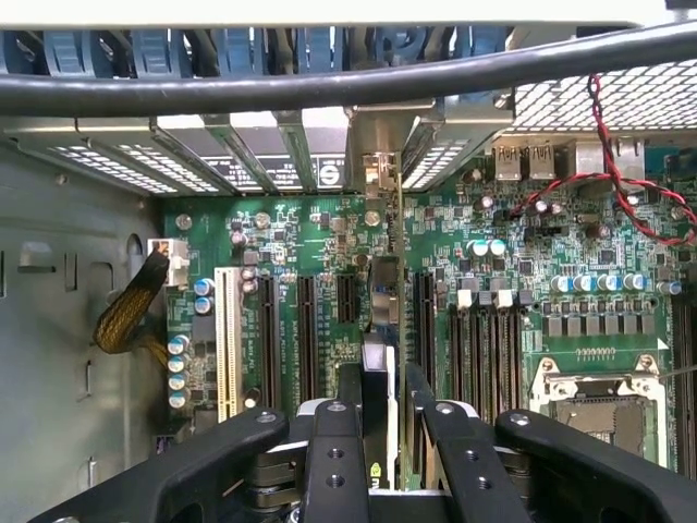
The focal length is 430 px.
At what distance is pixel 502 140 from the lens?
20.7 centimetres

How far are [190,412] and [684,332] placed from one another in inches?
10.75

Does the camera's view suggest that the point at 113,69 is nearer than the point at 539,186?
Yes

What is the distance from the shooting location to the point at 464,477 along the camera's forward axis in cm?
7.8

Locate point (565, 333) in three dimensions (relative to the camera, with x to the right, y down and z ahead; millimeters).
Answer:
(118, 37, 230)

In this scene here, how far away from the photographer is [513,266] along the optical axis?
23.4 centimetres

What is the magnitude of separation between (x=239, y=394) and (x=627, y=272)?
22.1cm

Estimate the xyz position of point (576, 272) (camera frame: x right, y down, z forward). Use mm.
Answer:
(126, 4, 234)

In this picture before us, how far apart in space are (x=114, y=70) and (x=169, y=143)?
0.03 meters

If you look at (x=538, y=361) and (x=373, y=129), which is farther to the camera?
(x=538, y=361)

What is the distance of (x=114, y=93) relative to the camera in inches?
3.39

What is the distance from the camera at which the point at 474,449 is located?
88 millimetres

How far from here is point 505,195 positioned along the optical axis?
0.23m

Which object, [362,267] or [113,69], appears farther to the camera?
[362,267]

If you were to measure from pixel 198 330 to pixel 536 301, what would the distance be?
7.19 inches

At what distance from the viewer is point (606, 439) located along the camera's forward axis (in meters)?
0.23

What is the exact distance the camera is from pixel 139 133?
0.12m

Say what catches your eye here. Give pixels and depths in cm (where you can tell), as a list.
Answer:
- CPU socket (598, 410): 23.2 cm
- black cable (327, 83)
- green motherboard (500, 272): 23.4 cm
- gpu (381, 295)
